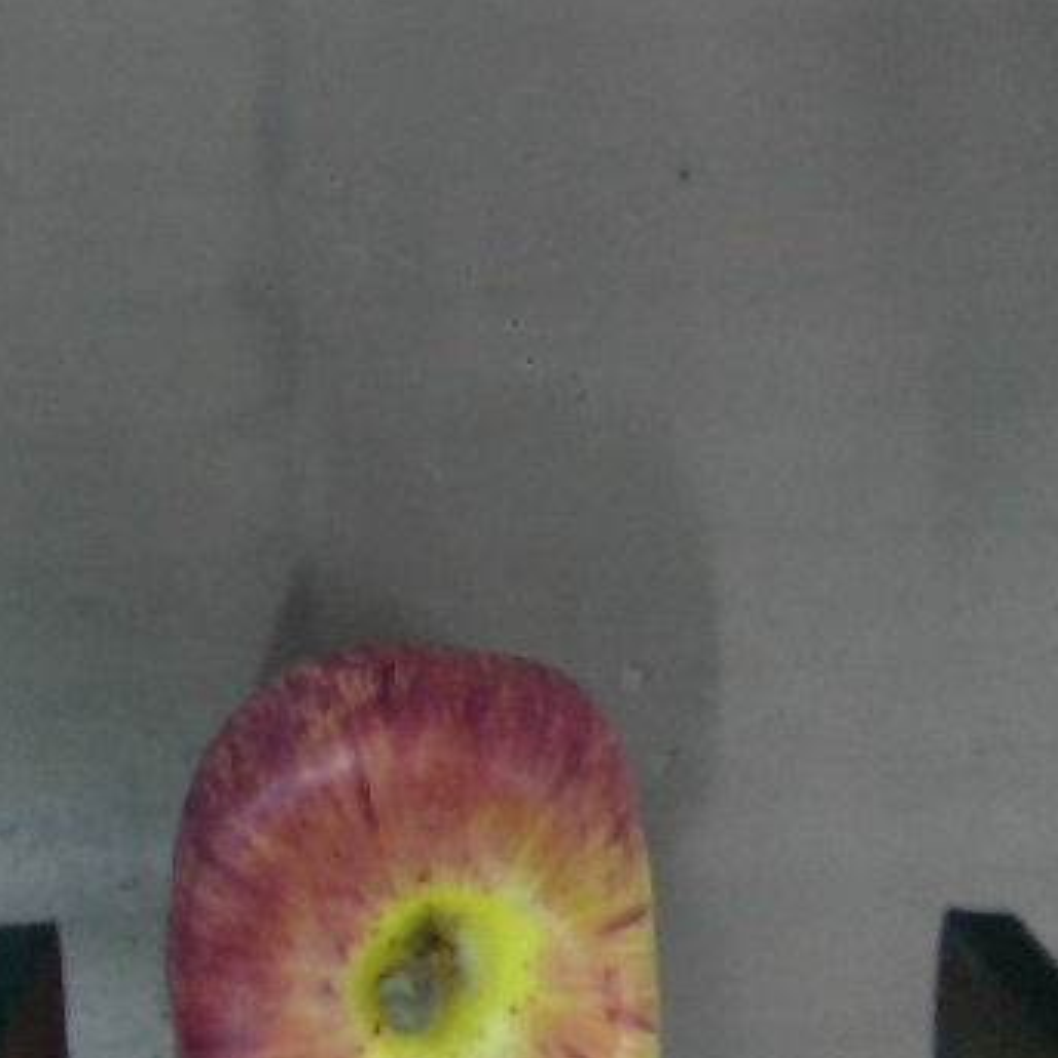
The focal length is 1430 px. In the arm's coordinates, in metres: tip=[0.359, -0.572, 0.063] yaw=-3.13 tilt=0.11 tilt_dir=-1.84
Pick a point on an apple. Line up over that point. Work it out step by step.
Apple: pixel (411, 917)
Spot straight below the gripper: (492, 956)
Error right in the picture ≈ -0.009 m
Error up in the picture ≈ 0.004 m
Picture right, in the arm's axes = (cos(yaw), sin(yaw)) = (cos(-3.13), sin(-3.13)) = (-1.000, -0.012)
Picture up, in the arm's axes = (-sin(yaw), cos(yaw)) = (0.012, -1.000)
Move = error right × picture right + error up × picture up = -0.009 × (-1.000, -0.012) + 0.004 × (0.012, -1.000) = (0.009, -0.004) m
Goal = tip + move = (0.359, -0.572) + (0.009, -0.004) = (0.368, -0.576) m
Length of the move = √(0.009² + (-0.004)²) = 0.010 m
Lined up before the move (within 0.02 m)? 0.010 < 0.02, so yes
